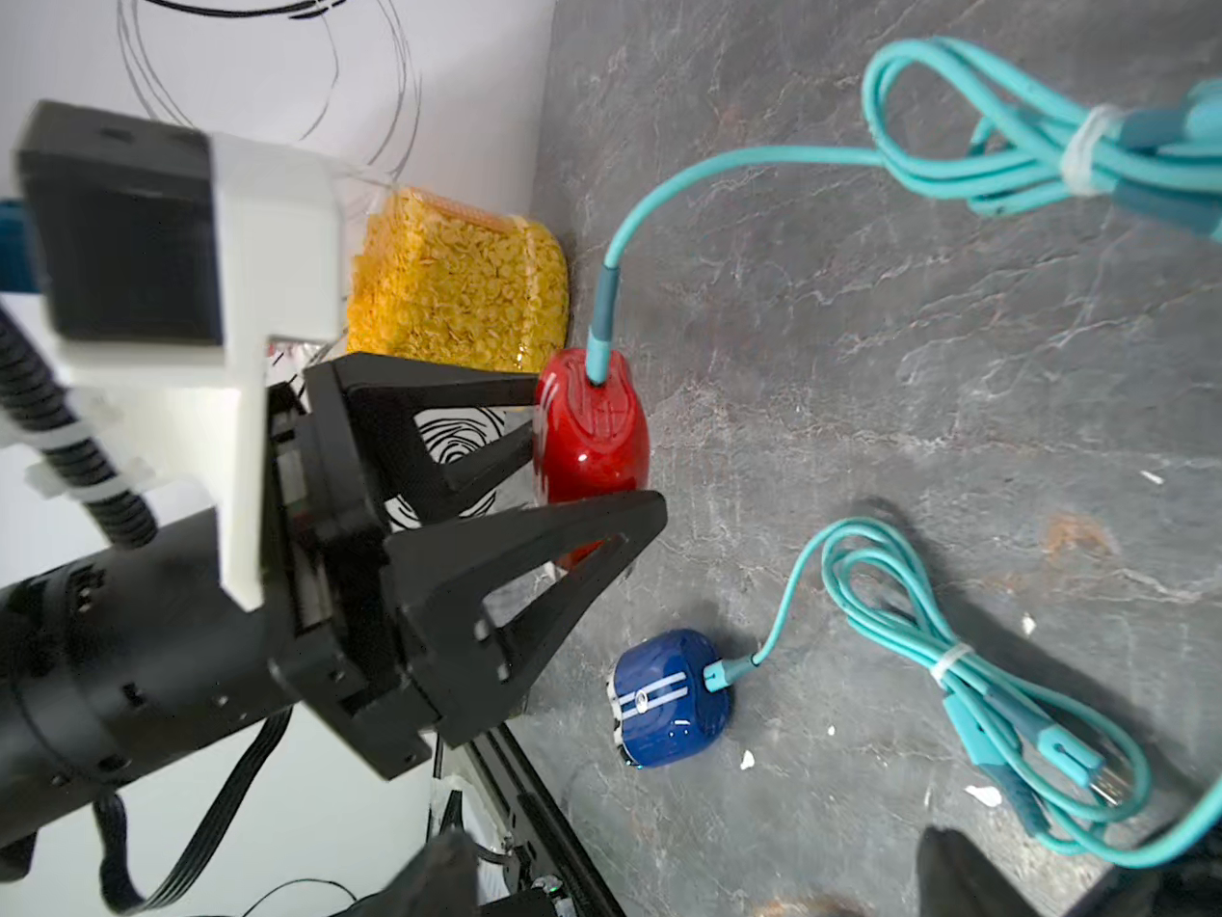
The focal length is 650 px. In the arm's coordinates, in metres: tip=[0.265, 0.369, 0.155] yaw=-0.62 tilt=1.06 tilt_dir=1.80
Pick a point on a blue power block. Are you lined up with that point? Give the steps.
Blue power block: at (669, 714)
Spot straight below the gripper: (1087, 750)
Gap right in the picture ~ -0.179 m
Gap up in the picture ~ -0.013 m, after correcting for the viewing angle (in raw pixels, the point is above the landing spot)
Picture right, in the arm's axes = (cos(yaw), sin(yaw)) = (cos(-0.62), sin(-0.62)) = (0.814, -0.581)
Picture up, in the arm's axes = (-sin(yaw), cos(yaw)) = (0.581, 0.814)
Move = gap right * picture right + gap up * picture up = -0.179 * (0.814, -0.581) + (-0.013) * (0.581, 0.814) = (-0.153, 0.093) m
Target = tip + move = (0.265, 0.369) + (-0.153, 0.093) = (0.112, 0.462) m
Distance to move = sqrt((-0.153)**2 + 0.093**2) = 0.179 m
Lined up (within 0.02 m)? 0.179 >= 0.02, so no
